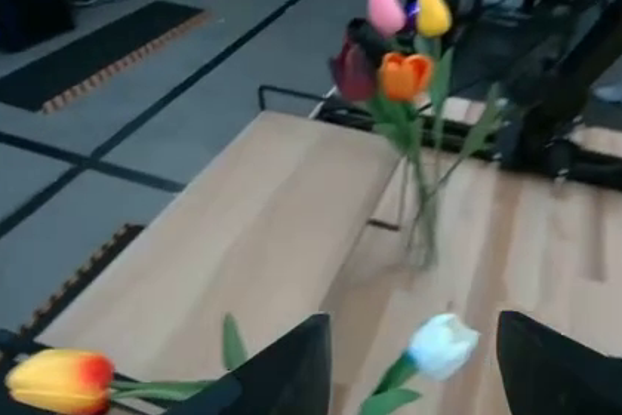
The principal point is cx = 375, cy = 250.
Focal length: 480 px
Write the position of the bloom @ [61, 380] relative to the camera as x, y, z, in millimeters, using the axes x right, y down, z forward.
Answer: (-154, 64, 234)
